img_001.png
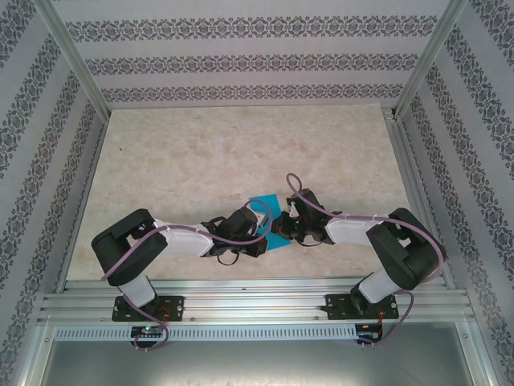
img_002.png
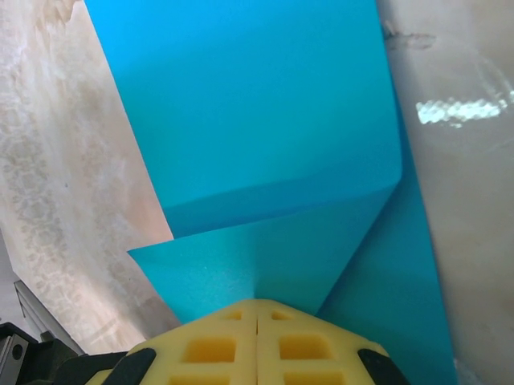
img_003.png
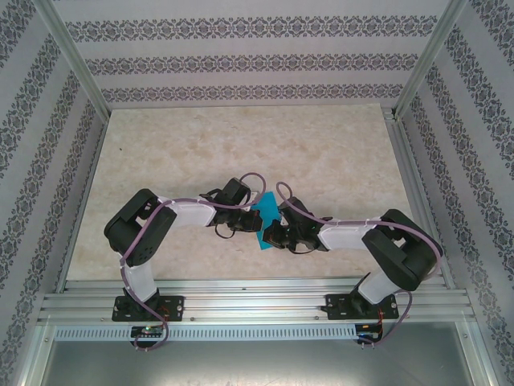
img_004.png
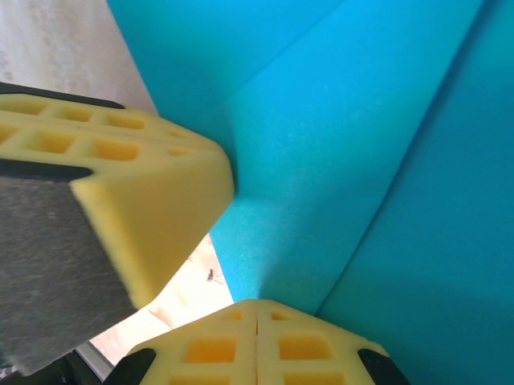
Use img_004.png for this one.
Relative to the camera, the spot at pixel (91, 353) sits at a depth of 27.4 cm.
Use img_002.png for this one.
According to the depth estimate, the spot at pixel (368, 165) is 6.7 cm from the camera.
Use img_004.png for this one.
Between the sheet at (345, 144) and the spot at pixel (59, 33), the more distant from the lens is the spot at pixel (59, 33).
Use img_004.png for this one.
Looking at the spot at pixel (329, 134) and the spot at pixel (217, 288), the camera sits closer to the spot at pixel (329, 134).
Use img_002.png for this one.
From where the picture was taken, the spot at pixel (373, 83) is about 6.3 cm away.
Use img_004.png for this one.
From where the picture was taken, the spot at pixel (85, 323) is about 5.8 cm away.
